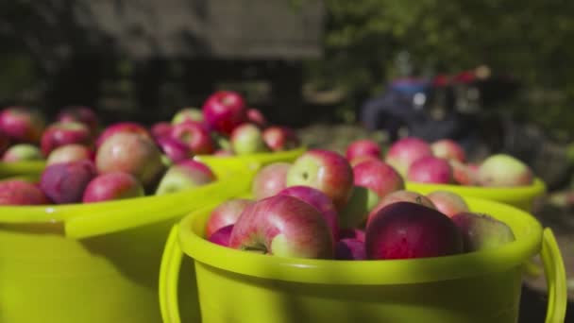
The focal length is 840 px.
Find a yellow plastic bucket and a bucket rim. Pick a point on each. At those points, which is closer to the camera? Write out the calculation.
Yellow plastic bucket: at (490, 193), depth ~ 97.8 cm
Bucket rim: at (368, 265), depth ~ 65.9 cm
Compare the depths: 65.9 < 97.8
Answer: bucket rim
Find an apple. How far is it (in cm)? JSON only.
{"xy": [283, 229], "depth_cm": 74.8}
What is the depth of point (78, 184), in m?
1.010
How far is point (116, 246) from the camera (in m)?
0.839
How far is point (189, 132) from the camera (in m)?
1.290
